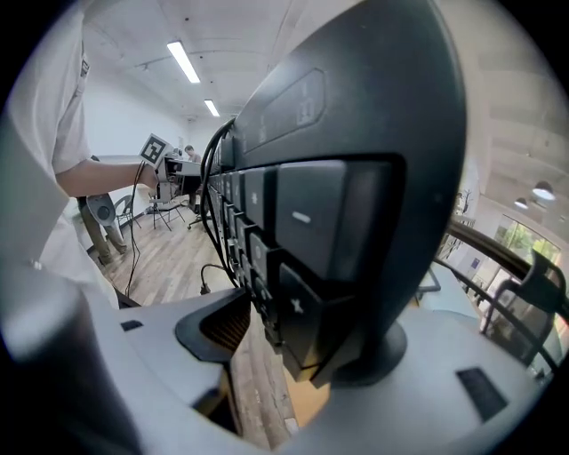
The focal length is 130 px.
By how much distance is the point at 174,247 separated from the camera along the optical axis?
145.7 centimetres

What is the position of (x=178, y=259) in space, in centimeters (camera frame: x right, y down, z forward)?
(-133.1, 42.5, 130.0)

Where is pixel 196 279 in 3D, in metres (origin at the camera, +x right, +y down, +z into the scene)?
(-0.932, 0.564, 1.129)

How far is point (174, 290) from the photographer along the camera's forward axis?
0.94 meters

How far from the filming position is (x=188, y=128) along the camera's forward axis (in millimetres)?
3097

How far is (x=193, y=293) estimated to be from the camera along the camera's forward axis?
3.204 ft

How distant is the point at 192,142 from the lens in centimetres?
324.1

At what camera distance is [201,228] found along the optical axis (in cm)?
200.3

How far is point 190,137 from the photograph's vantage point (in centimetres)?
320.1

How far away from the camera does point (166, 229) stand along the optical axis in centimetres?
175.7

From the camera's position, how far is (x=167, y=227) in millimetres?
1816

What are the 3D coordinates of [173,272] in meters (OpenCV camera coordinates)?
(-1.231, 0.520, 1.112)
